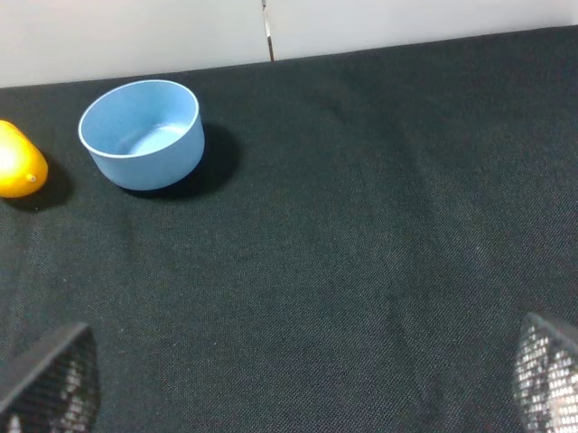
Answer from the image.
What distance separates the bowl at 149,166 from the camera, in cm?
Looking through the camera, the bowl at 149,166 is about 47.8 cm away.

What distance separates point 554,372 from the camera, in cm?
Looking through the camera, point 554,372 is about 9.6 cm away.

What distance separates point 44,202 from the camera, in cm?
Looking through the camera, point 44,202 is about 52.6 cm away.

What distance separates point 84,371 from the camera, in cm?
Looking through the camera, point 84,371 is about 10.0 cm away.

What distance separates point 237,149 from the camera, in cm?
Looking through the camera, point 237,149 is about 55.4 cm away.

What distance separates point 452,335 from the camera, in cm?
Looking through the camera, point 452,335 is about 40.5 cm away.

